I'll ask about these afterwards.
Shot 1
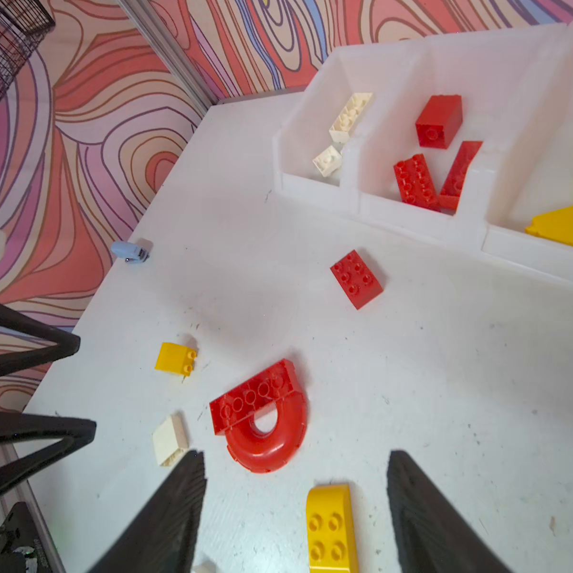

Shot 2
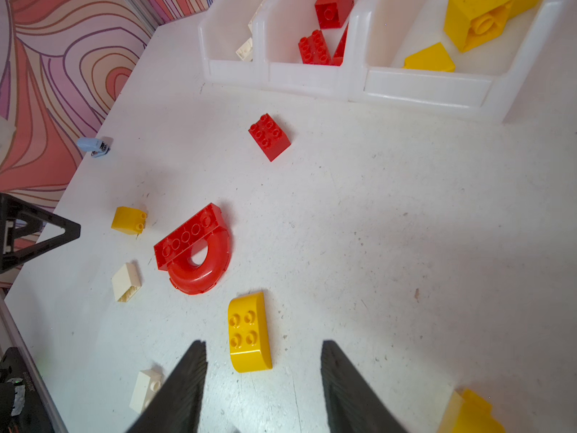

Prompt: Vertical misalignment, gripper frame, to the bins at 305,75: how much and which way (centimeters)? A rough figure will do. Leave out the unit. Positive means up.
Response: 10

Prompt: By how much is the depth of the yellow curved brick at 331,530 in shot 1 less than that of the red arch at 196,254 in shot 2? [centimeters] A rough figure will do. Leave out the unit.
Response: 7

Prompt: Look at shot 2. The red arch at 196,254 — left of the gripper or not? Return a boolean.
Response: True

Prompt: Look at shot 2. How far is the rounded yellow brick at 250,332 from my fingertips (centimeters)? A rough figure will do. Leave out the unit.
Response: 13

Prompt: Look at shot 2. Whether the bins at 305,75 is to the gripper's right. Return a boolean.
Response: True

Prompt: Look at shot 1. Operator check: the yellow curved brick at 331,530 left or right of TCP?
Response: right

